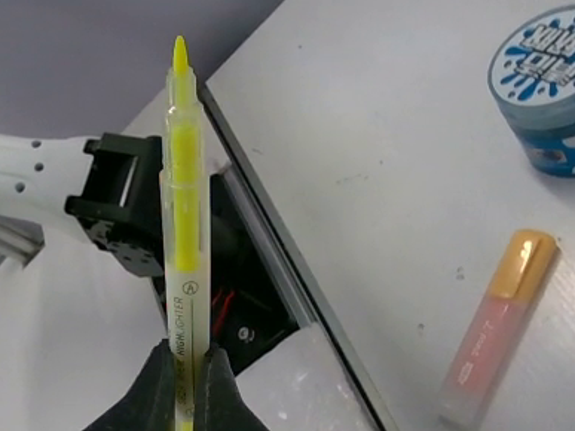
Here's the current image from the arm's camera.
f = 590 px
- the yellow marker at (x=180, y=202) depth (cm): 11
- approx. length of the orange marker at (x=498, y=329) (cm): 12
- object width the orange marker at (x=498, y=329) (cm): 3
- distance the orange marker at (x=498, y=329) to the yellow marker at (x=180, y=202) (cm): 27
